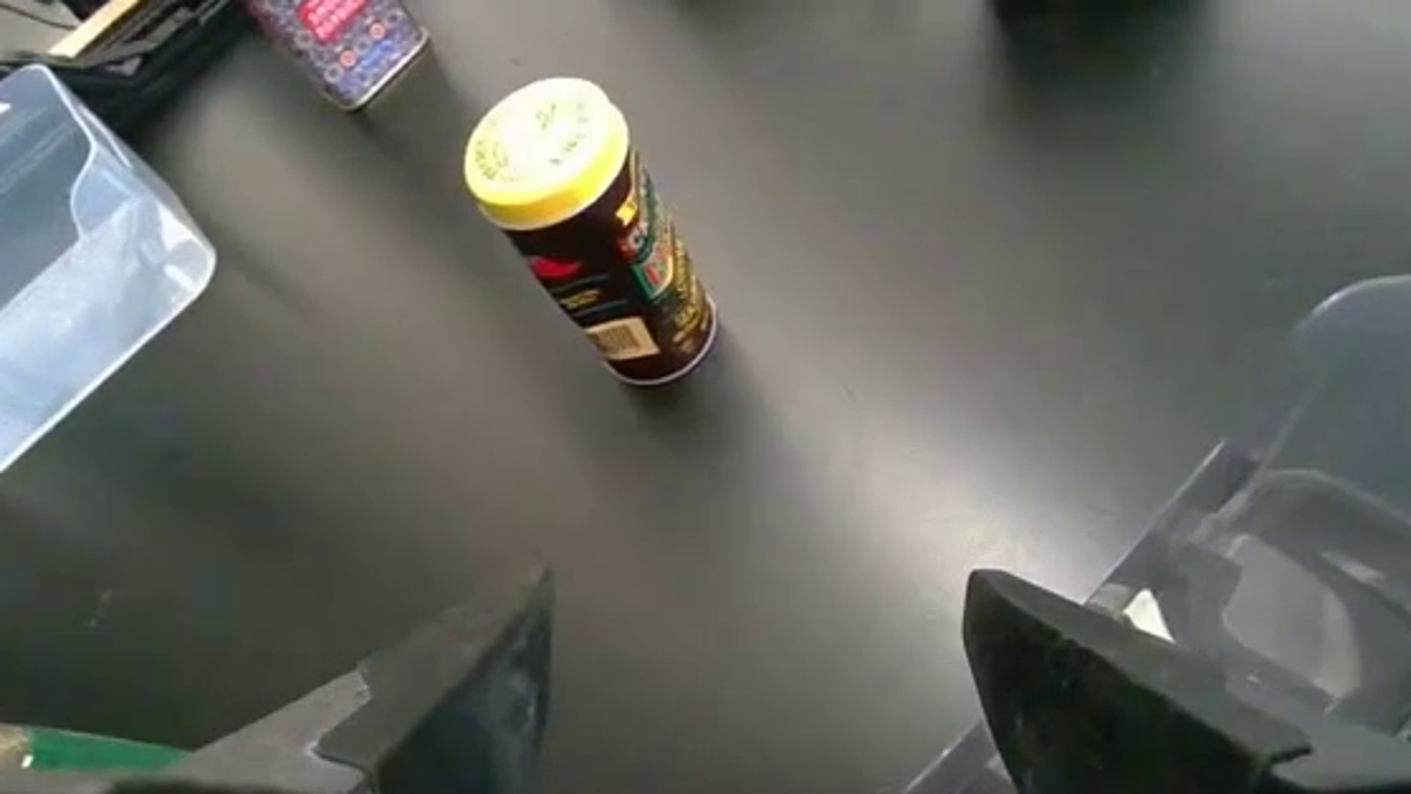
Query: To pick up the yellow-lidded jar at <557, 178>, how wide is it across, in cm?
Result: 4.7 centimeters.
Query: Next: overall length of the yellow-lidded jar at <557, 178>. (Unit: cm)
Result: 11.9 centimeters.
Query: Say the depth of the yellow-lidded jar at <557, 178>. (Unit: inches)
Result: 9.2 inches.
